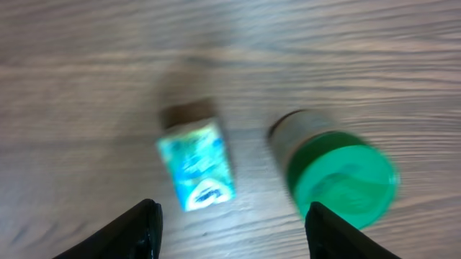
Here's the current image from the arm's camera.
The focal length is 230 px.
Operator: To end up at the jar seen at (338, 180), should the box seen at (196, 165) be nudged left or right?
Robot: right
Operator: Is advancing the gripper 9.4 cm too little to take its fingertips up to the jar seen at (338, 180)?
Robot: no
